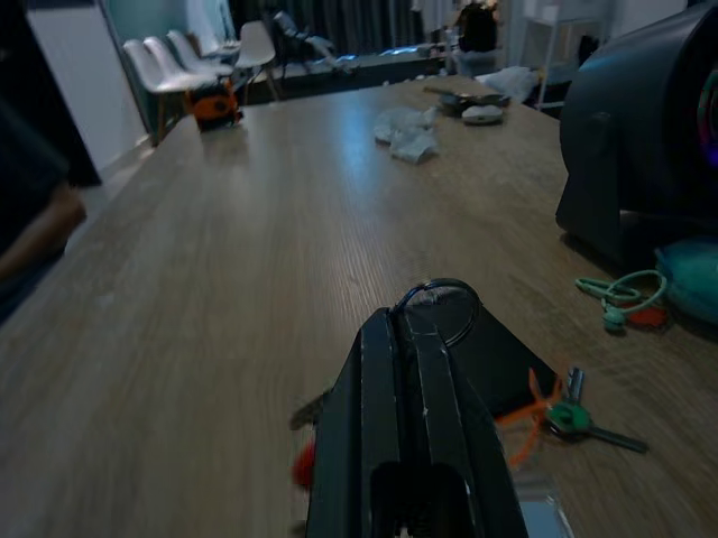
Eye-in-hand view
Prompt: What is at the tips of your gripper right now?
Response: A thin ring is at the tips of my gripper.

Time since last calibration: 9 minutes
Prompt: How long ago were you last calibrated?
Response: I was last calibrated 9 minutes ago.

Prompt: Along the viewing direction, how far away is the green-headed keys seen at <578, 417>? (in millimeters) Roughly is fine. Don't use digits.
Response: Two hundred thirty-one millimetres

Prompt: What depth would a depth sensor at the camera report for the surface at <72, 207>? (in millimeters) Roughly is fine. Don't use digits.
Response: Eight hundred twenty-one millimetres

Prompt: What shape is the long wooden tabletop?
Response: Long and rectangular

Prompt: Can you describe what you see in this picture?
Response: A dim room with a long wooden table holding keys, crumpled plastic, a large black device and other small items, with white chairs in the background and a dark gripper in front.

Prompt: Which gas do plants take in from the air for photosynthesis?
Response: Plants take in carbon dioxide for photosynthesis.

